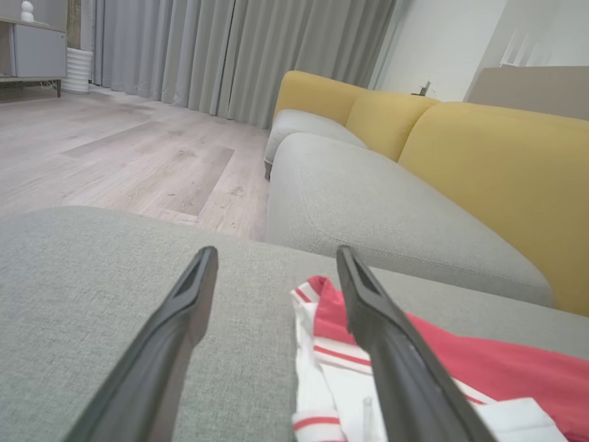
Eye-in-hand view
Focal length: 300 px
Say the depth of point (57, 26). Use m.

approx. 2.36 m

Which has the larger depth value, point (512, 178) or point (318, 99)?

point (318, 99)

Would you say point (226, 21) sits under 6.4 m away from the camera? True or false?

true

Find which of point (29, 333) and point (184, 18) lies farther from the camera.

point (184, 18)

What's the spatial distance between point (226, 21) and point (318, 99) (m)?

approx. 1.38 m

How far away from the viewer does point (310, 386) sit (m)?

approx. 0.18 m

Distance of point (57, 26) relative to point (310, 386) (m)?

approx. 3.42 m

